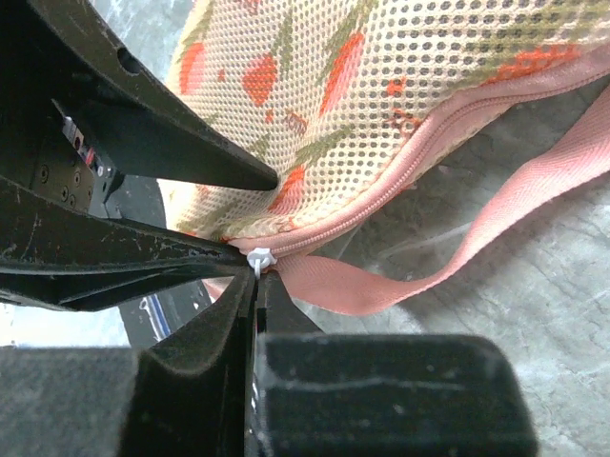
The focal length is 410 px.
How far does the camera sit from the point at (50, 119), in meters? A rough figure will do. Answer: 0.13 m or so.
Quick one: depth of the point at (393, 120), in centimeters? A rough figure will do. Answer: It's 13 cm away.
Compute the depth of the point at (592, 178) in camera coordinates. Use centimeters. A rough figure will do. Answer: 13 cm.
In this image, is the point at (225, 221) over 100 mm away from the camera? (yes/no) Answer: yes
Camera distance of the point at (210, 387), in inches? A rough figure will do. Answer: It's 2 in away.
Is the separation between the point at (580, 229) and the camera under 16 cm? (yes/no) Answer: yes
